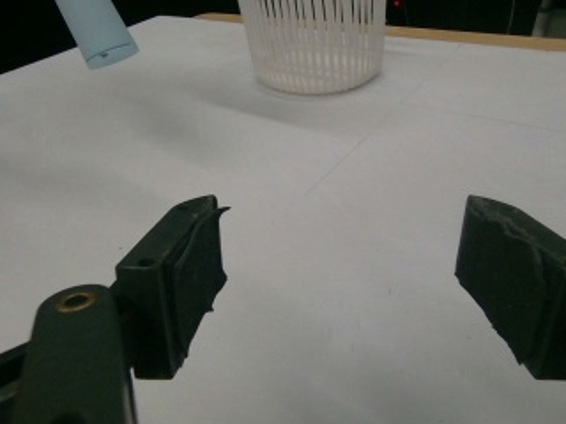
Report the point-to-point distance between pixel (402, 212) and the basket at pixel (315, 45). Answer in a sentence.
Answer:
It comes to 166 millimeters.
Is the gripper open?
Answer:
Yes, it's open.
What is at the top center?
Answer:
It is a white slatted basket.
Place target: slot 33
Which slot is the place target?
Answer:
The place target is slot 33.
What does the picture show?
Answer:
Two dark gripper jaws are over a white table, with a white slatted basket and a light blue cylindrical object farther back.
